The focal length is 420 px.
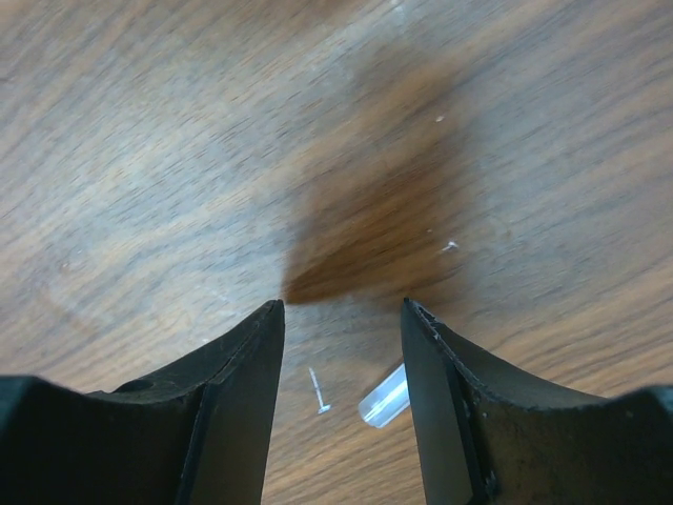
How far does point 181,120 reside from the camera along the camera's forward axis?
5.24 inches

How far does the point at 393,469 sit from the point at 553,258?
120mm

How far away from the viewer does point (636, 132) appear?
12.2 centimetres

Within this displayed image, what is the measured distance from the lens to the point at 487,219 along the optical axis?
137 millimetres

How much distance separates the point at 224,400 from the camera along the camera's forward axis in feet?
0.247

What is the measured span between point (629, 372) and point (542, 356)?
0.113 ft

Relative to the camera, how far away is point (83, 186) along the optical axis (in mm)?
146

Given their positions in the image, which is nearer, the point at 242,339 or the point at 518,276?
the point at 242,339

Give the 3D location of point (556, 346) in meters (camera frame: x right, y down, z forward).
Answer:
(0.080, 0.033, 0.155)

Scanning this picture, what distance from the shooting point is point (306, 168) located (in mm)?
136

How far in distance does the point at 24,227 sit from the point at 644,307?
23.0 centimetres

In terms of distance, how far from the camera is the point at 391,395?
17.1 cm

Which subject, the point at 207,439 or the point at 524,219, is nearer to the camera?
the point at 207,439

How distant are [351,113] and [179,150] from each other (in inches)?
2.32

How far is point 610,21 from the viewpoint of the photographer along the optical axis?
112 millimetres

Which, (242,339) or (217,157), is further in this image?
(217,157)

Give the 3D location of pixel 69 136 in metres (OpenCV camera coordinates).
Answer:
(-0.093, -0.042, 0.139)

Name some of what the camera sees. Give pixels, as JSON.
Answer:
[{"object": "clear cap", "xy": [383, 400]}]
